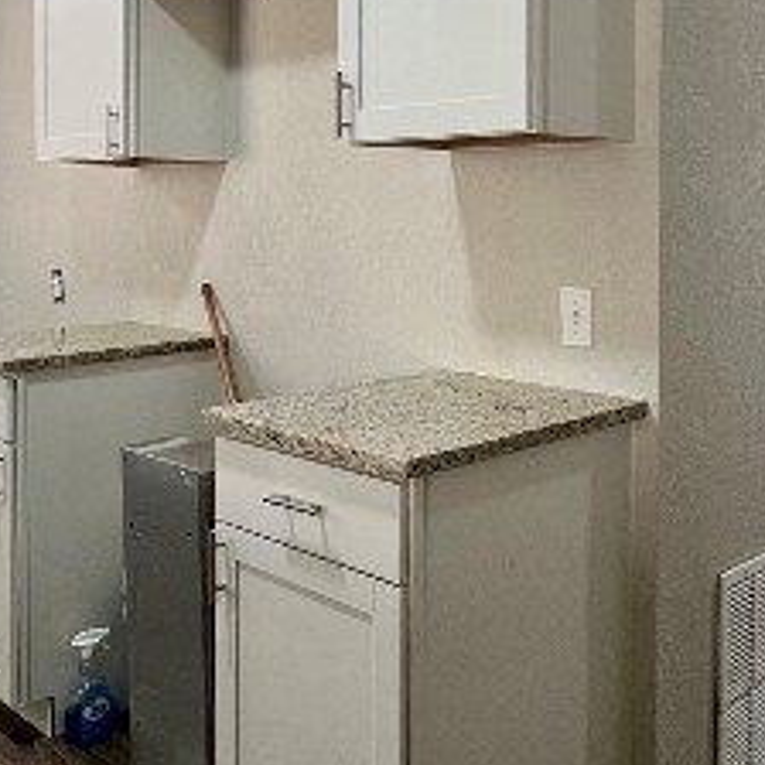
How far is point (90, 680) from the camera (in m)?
2.63
